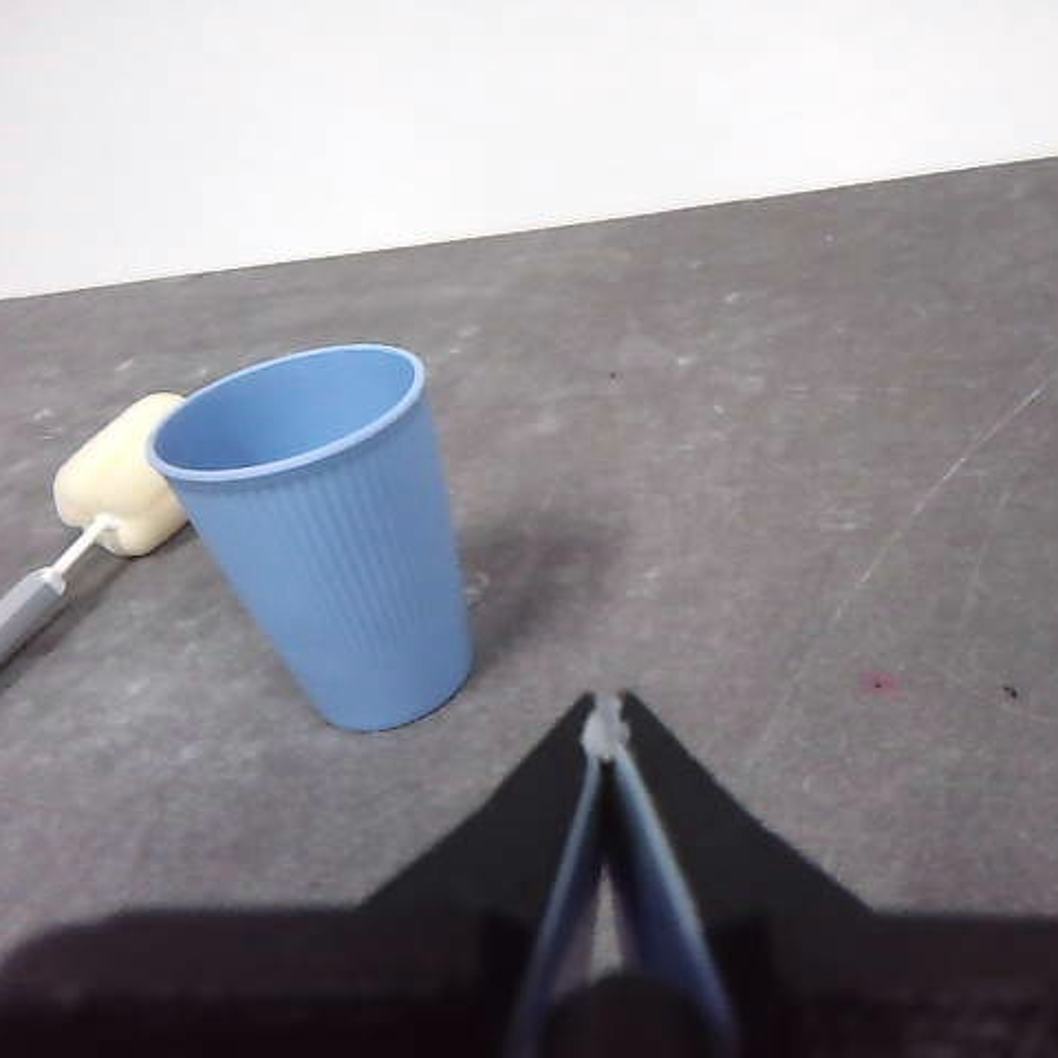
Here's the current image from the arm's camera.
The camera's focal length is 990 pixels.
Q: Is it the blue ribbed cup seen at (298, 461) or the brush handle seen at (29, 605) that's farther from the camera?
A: The brush handle
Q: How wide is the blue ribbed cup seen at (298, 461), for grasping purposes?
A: Roughly 69 mm
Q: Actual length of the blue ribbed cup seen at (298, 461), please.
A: Roughly 119 mm
